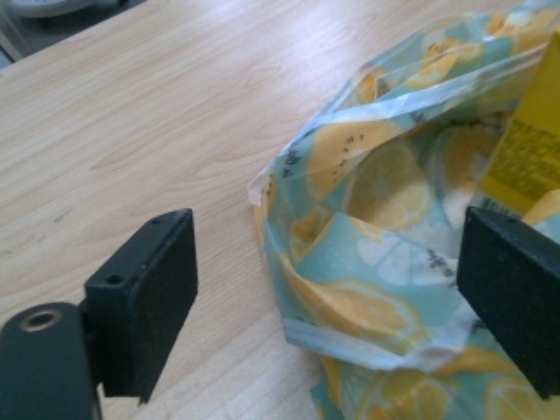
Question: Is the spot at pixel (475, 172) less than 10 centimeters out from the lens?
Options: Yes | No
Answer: No

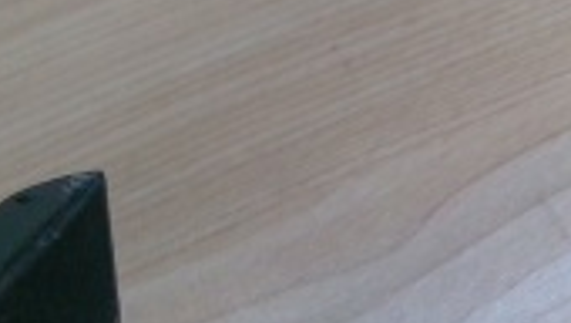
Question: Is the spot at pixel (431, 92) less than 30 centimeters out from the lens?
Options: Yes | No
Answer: Yes

